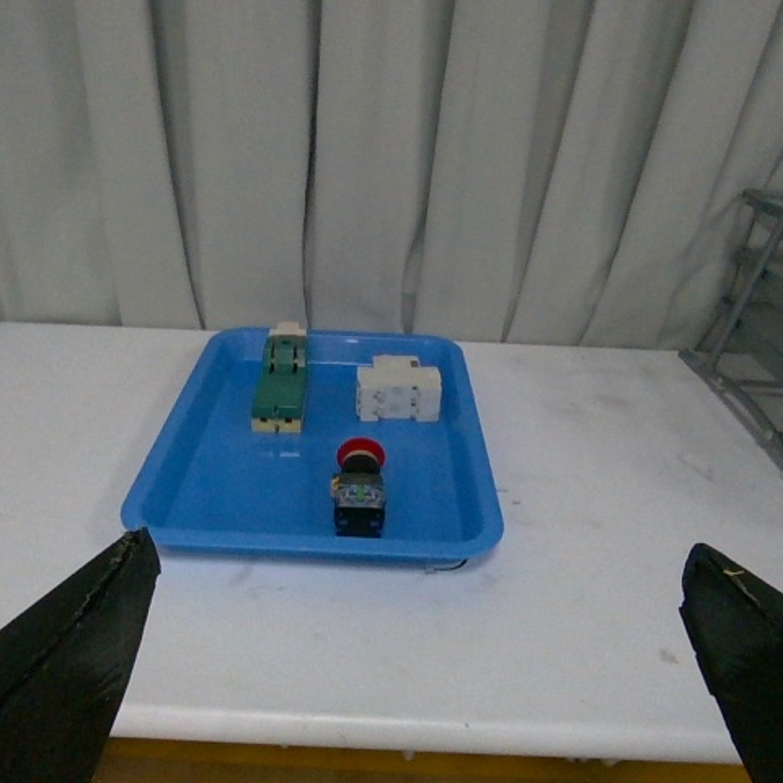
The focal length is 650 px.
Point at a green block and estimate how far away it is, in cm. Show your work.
Position in the image: (279, 385)
Edge pixels: (260, 375), (307, 380)
Size in pixels = √((307 − 260)² + (380 − 375)²) = 47 px
Actual size ≈ 4.3 cm
Distance from the camera = focal length × actual size / size in pixels = 650 × 4.3 / 47 = 59.5 cm
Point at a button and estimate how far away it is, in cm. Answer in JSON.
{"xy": [359, 485], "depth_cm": 46.5}
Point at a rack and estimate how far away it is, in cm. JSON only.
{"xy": [756, 424], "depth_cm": 61.0}
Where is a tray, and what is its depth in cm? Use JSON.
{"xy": [221, 488], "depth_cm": 51.0}
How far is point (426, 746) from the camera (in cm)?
35.1
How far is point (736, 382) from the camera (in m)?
0.662
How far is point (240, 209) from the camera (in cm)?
65.4
